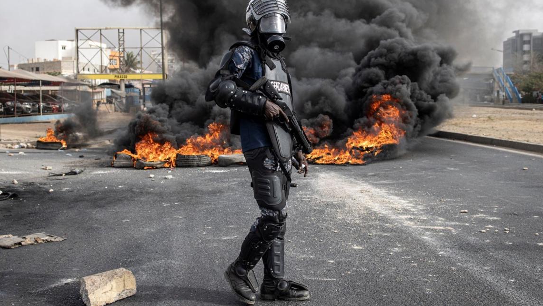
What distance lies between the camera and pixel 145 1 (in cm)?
2083

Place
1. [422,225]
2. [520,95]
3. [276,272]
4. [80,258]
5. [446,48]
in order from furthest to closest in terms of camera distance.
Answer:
1. [520,95]
2. [446,48]
3. [422,225]
4. [80,258]
5. [276,272]

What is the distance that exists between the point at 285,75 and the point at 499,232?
2770mm

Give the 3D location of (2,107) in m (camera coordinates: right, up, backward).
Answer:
(-12.73, 2.15, -23.70)

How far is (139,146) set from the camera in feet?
35.7

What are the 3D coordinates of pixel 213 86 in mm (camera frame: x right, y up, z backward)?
(-364, 417, -3117)

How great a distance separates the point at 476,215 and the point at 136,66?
62.1 m

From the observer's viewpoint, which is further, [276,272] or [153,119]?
[153,119]

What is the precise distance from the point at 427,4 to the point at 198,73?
31.6 feet

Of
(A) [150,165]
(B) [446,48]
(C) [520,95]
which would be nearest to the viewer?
(A) [150,165]

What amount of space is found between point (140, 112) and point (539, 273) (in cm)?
968

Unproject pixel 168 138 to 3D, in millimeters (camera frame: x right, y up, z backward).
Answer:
(-2243, 307, -10945)

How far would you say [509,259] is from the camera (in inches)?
154

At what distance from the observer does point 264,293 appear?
3218 mm

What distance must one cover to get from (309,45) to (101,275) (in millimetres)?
14753

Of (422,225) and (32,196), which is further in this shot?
(32,196)

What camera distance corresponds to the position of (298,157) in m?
3.46

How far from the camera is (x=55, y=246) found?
4.37 m

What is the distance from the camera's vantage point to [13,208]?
5.99 meters

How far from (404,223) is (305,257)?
5.08 feet

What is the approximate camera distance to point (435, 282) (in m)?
3.40

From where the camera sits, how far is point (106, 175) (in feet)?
28.7

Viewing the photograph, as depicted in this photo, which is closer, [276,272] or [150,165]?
[276,272]
